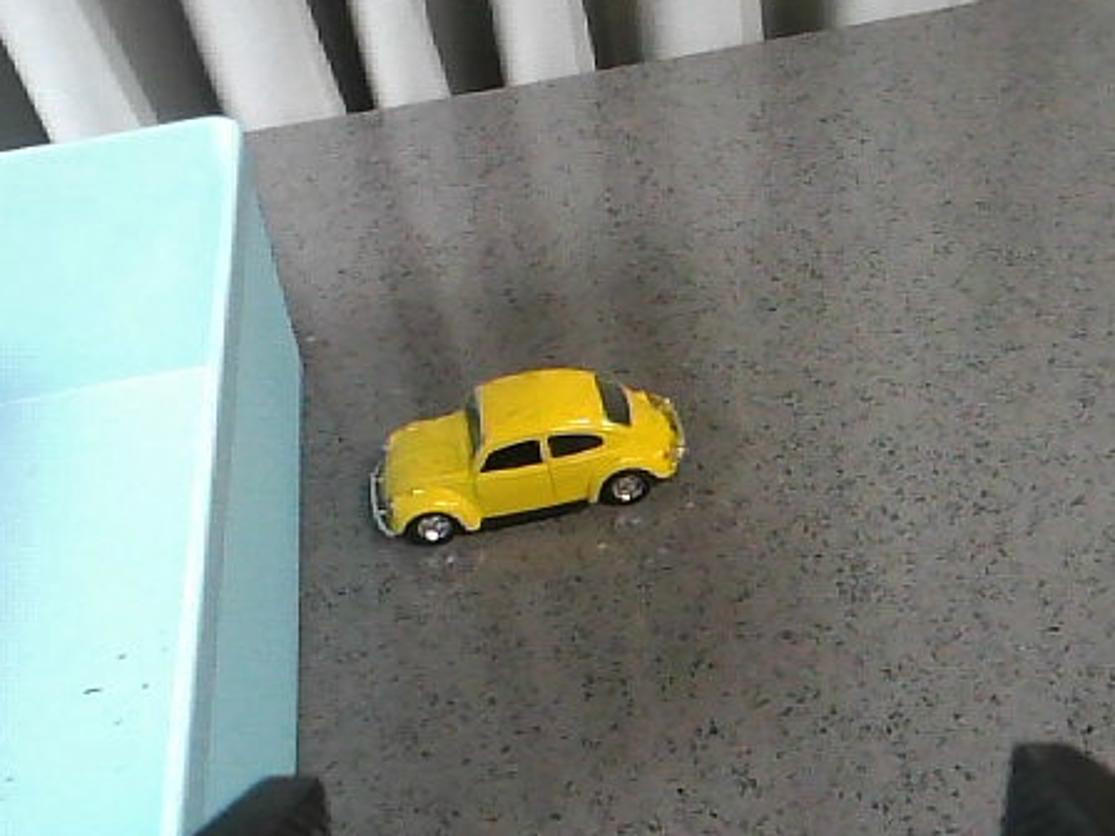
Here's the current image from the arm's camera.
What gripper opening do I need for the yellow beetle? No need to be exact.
5 centimeters
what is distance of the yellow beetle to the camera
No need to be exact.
41 centimeters
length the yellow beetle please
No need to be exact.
11 centimeters
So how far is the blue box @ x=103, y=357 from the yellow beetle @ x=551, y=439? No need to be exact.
21 centimeters
